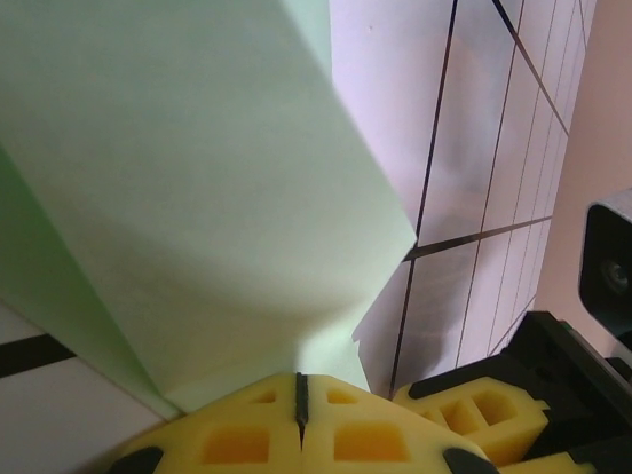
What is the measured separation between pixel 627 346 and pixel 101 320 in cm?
15.1

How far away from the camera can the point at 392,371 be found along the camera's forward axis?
163 millimetres

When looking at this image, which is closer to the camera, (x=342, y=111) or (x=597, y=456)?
(x=342, y=111)

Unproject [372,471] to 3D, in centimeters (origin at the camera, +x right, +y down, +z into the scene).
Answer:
(0.7, 3.1, 6.0)

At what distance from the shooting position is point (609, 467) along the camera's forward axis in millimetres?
120

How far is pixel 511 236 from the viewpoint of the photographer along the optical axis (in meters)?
0.333

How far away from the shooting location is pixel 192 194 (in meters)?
0.067

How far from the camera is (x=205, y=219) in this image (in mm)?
70

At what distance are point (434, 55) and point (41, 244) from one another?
0.126 meters

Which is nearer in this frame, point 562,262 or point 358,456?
point 358,456

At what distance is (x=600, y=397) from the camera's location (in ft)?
0.452

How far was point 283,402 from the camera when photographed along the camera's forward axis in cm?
7.8

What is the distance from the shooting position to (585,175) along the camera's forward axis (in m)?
0.620

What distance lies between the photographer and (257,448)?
7.3 centimetres

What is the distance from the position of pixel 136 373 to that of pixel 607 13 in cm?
73.7

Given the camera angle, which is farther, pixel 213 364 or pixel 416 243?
pixel 416 243

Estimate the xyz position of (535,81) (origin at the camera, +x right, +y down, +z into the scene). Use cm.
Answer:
(14.3, -10.1, 29.9)

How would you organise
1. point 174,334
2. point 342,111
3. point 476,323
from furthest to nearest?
1. point 476,323
2. point 342,111
3. point 174,334

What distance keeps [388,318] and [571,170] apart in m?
0.588

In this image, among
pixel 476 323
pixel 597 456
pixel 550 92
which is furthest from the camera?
pixel 550 92

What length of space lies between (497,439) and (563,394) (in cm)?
3.0

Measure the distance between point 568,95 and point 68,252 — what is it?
53.9cm

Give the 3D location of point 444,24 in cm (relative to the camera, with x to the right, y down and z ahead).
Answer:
(4.0, -6.6, 14.2)
